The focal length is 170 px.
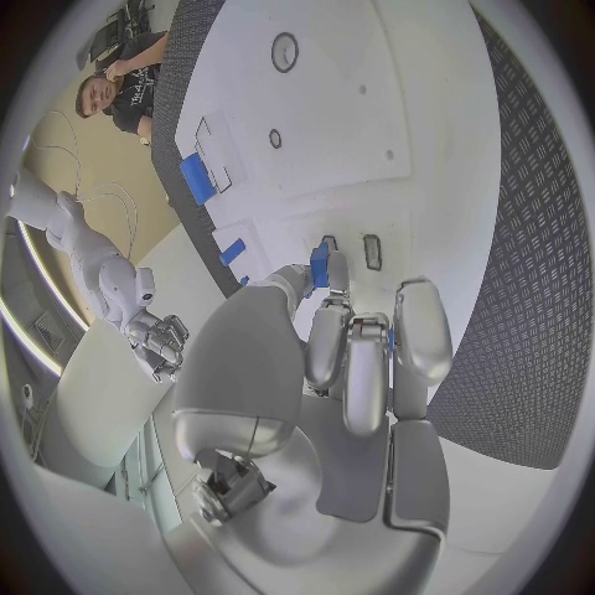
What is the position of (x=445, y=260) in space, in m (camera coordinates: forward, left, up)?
(0.079, -0.087, 0.019)

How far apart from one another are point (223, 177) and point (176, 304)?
1.455m

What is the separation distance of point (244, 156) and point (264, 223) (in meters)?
0.063

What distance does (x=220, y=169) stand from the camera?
5.78 inches

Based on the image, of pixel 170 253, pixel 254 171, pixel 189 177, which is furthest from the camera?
pixel 170 253

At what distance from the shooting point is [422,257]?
9.0 centimetres

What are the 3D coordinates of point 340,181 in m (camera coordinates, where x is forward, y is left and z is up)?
(0.094, -0.024, 0.059)

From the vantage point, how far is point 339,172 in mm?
91

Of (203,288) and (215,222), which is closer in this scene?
(215,222)

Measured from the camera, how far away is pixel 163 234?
1605 millimetres

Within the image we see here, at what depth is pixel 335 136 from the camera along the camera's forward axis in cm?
7.8

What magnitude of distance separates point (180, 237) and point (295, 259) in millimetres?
1449

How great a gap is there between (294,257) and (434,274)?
0.133 metres

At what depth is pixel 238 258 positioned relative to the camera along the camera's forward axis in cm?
27.4

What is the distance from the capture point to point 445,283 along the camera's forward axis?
0.282 feet

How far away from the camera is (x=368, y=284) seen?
131mm

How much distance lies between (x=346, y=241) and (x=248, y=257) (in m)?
0.168

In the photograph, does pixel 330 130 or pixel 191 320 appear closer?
pixel 330 130

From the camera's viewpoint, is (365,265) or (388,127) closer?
(388,127)

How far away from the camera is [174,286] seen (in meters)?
1.180

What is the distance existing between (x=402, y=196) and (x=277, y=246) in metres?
0.142

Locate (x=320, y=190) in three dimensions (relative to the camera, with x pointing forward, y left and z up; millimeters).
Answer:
(111, -14, 63)

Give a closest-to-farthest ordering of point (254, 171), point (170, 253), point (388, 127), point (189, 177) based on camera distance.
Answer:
1. point (388, 127)
2. point (254, 171)
3. point (189, 177)
4. point (170, 253)
